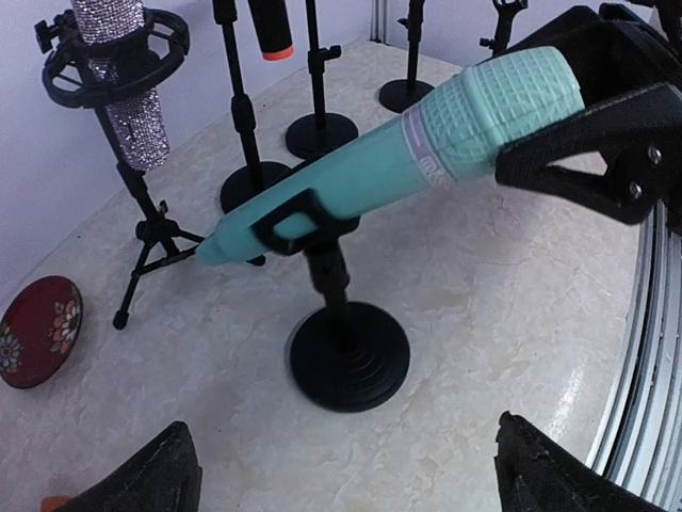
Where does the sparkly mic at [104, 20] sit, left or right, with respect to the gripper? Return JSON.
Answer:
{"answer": "left"}
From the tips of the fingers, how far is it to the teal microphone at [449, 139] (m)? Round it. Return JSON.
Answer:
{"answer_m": 0.11}
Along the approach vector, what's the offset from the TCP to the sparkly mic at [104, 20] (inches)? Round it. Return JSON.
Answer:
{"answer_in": 5}
